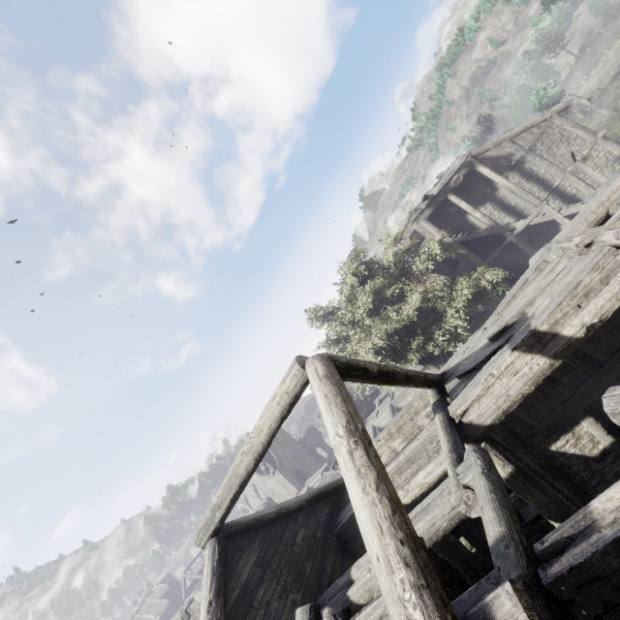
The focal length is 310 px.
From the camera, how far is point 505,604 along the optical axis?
2152 mm

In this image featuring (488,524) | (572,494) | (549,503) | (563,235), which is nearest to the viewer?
(488,524)

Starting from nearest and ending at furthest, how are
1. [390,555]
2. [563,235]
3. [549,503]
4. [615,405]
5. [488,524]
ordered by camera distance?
[390,555], [615,405], [488,524], [549,503], [563,235]

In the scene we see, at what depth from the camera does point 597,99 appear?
43.8 meters

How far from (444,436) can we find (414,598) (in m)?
4.46

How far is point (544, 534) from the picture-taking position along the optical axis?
357 inches

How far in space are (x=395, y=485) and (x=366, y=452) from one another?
4.87 m

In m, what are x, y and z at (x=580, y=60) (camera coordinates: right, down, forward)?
(66.82, -61.56, 76.50)

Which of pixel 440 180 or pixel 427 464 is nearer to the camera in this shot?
pixel 427 464

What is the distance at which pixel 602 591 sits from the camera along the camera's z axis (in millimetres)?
2631

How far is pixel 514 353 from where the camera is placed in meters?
6.18

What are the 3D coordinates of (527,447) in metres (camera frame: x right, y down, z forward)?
(6.18, 3.89, 8.80)

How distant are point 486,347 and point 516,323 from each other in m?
0.92

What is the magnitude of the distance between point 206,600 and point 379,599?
4417 mm

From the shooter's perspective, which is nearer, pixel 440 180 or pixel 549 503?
pixel 549 503

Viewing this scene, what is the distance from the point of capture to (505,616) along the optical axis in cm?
212

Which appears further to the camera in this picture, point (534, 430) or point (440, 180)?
point (440, 180)

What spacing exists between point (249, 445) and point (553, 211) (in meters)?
21.9

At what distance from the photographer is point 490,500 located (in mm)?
4004

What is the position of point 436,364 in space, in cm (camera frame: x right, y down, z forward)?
(760, 329, 1862)

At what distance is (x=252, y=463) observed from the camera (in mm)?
5801

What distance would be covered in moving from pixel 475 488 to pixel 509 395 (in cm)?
251

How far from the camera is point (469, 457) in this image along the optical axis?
5.05 metres
